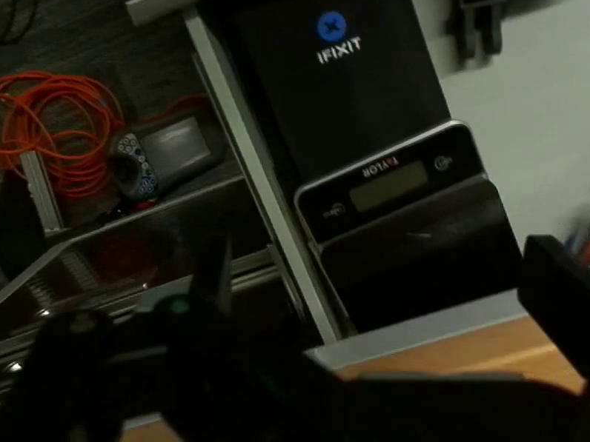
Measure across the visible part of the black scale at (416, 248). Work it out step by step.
Actual size ≈ 15.1 cm
Edges: (323, 272), (499, 196)
Apparent size = √((499 − 323)² + (272 − 196)²) = 192 px
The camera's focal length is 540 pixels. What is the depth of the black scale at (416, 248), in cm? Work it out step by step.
Depth = focal length × actual size / apparent size = 540 × 15.1 / 192 = 42.5 cm
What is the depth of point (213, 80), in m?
0.404
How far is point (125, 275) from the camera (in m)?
0.775
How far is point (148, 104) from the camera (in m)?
1.298
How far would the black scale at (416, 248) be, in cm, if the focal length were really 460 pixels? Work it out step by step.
Depth = focal length × actual size / apparent size = 460 × 15.1 / 192 = 36.2 cm
